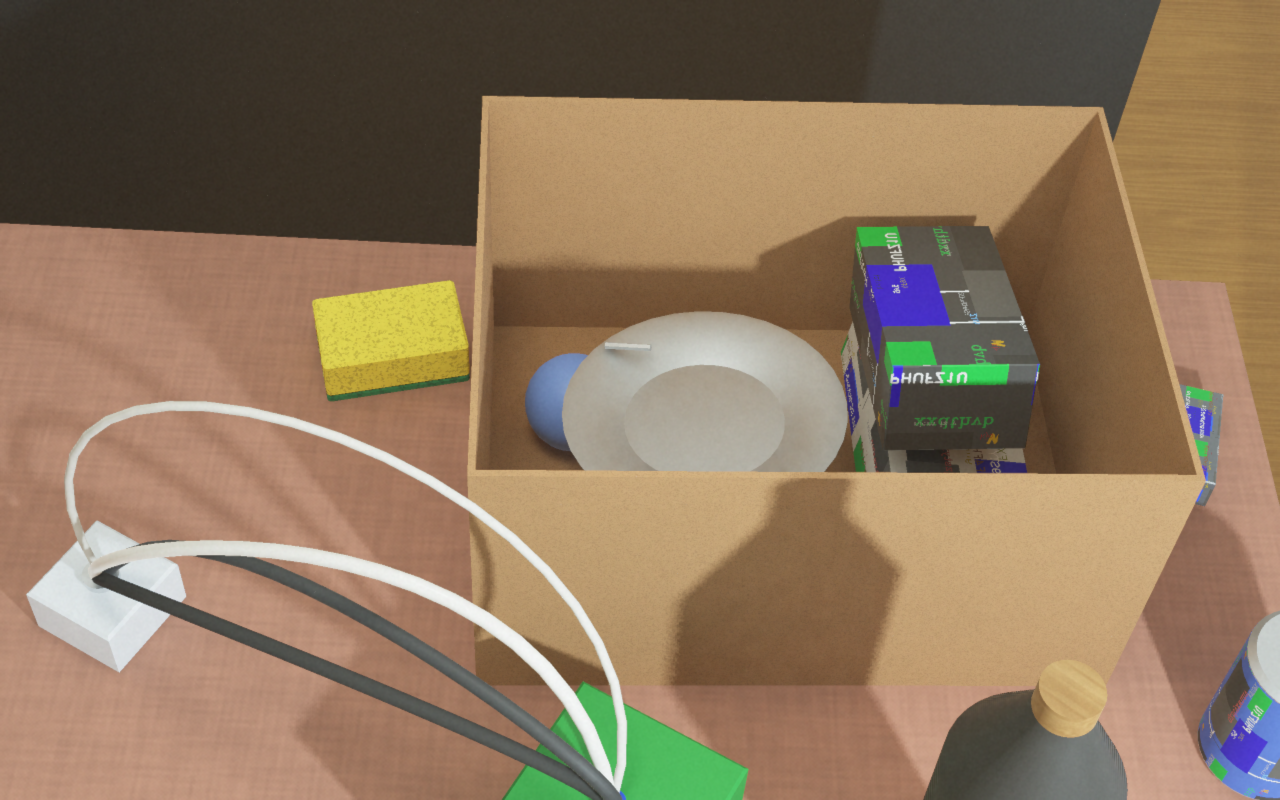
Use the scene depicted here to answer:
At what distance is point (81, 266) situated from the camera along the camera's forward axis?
1.34 meters

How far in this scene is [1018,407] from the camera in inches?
43.91

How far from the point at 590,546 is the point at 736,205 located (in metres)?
0.31

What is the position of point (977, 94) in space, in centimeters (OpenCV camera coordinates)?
(31.7, -28.7, 171.1)

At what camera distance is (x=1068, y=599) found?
42.47 inches

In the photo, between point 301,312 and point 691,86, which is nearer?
point 301,312

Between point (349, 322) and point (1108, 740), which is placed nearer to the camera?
point (1108, 740)

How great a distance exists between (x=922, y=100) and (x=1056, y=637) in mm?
742

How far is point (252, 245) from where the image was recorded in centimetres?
136.5

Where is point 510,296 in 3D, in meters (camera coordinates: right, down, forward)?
(-0.092, -0.074, 1.297)

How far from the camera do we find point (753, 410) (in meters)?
1.18

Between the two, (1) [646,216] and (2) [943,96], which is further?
(2) [943,96]

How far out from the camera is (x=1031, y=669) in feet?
3.75

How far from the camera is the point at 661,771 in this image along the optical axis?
988 millimetres

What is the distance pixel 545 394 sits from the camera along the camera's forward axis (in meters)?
1.21

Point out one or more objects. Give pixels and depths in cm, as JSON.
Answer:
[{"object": "box", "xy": [941, 339], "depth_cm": 111.7}]

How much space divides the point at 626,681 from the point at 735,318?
25.7 centimetres

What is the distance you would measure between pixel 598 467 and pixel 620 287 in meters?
0.20
